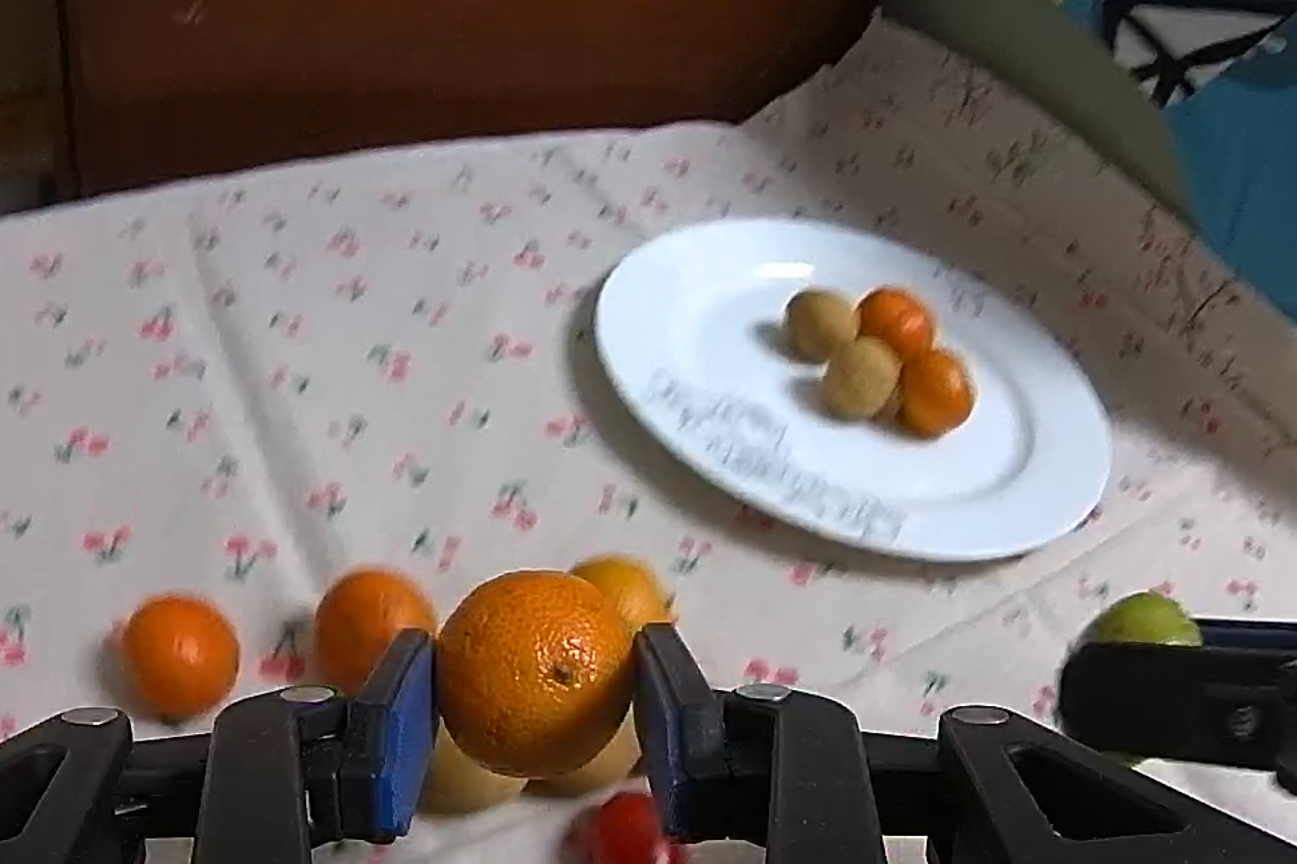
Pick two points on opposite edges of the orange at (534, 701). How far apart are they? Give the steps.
Physical size ≈ 3.0 cm
Opposite edges: (534, 571), (534, 777)
Size in pixels = 777 − 571 = 206 px
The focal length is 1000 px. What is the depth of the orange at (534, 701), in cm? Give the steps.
Distance = focal length × physical size / size in pixels = 1000 × 3.0 / 206 = 14.6 cm
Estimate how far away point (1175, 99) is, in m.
0.352
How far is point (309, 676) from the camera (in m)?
0.243
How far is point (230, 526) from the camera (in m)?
0.279
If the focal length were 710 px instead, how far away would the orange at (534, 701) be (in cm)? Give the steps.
Distance = focal length × physical size / size in pixels = 710 × 3.0 / 206 = 10.3 cm
